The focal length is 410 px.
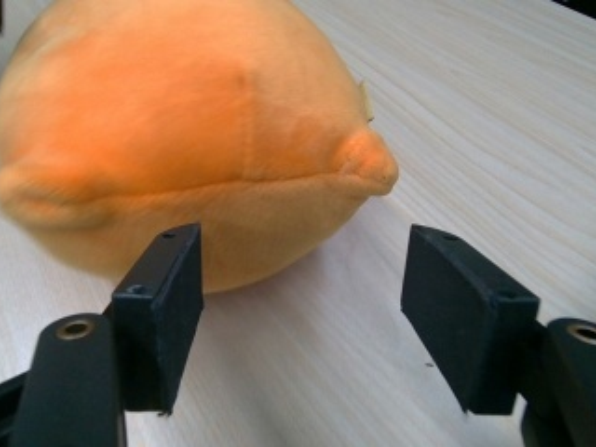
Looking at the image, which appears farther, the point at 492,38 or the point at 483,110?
the point at 492,38

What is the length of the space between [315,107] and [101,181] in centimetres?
6.6

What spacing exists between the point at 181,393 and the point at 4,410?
9.4cm

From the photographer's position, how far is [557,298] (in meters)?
0.189

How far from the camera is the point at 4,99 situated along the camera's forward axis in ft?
0.392

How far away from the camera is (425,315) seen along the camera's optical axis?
0.307 ft

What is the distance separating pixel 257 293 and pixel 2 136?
11.0 cm

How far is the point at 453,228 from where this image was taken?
0.209 metres

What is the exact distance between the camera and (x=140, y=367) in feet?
0.224

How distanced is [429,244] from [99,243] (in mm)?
82

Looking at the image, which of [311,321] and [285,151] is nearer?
[285,151]

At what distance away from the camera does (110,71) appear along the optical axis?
4.53 inches

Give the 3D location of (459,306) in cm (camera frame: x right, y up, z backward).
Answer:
(3.1, -1.6, -8.0)

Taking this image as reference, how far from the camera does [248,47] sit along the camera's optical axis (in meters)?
0.120

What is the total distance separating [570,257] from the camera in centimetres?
20.5

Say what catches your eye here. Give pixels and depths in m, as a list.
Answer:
- toy (187, 140): 0.112 m

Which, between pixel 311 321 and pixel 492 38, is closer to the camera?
pixel 311 321

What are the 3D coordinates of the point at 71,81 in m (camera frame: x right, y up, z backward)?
(-0.067, 0.043, -0.115)
